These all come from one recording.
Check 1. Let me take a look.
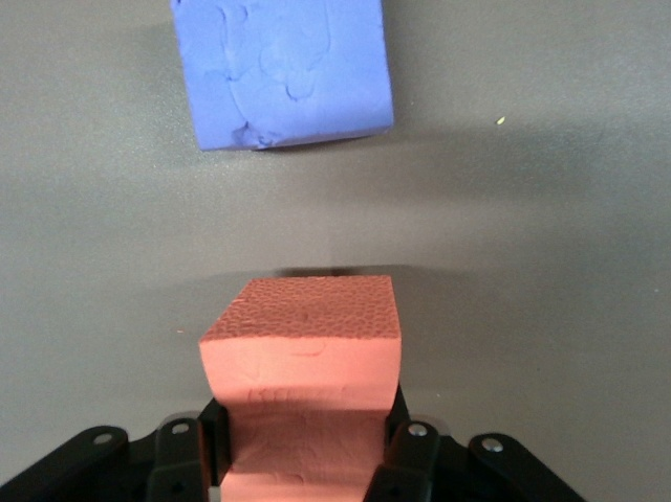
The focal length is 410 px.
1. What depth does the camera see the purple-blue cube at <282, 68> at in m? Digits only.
0.120
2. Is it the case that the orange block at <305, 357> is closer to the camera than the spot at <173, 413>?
yep
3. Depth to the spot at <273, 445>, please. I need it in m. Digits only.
0.133
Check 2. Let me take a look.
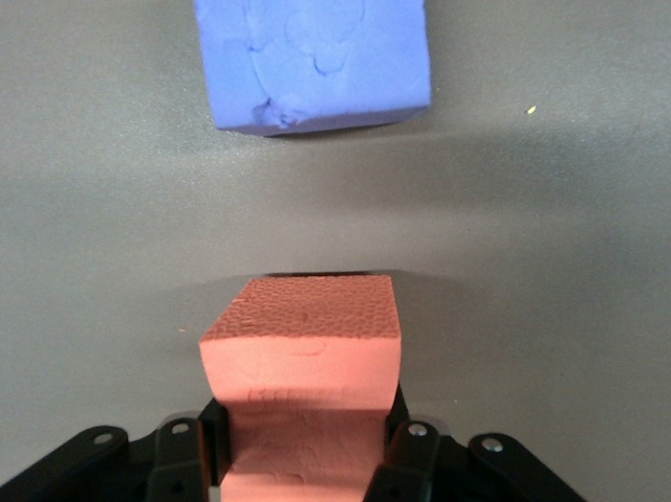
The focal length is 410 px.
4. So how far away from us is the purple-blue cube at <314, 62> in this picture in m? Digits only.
0.110
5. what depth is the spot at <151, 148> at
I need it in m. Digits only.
0.174
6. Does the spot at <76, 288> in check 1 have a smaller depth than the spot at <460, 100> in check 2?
nope
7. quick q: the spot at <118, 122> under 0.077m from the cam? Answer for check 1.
nope
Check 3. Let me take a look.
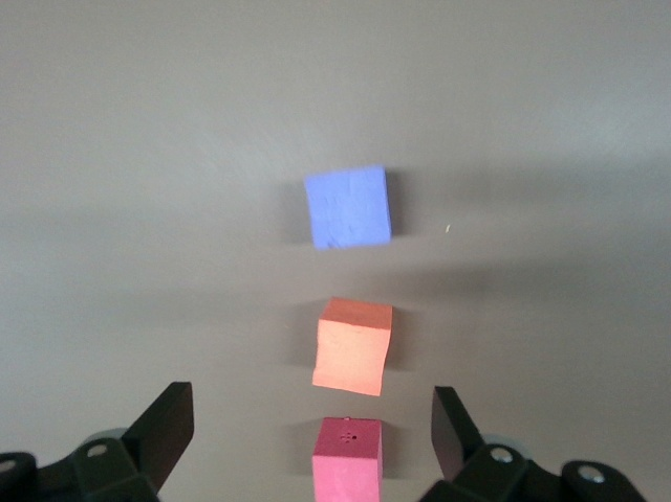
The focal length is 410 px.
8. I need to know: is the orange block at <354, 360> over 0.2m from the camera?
yep
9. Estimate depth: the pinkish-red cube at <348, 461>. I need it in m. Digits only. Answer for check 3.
0.362
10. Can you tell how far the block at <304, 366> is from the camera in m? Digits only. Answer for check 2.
0.121
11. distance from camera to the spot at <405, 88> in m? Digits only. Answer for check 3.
0.346
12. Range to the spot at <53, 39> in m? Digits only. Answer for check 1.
0.175
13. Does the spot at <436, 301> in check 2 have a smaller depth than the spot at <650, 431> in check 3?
yep
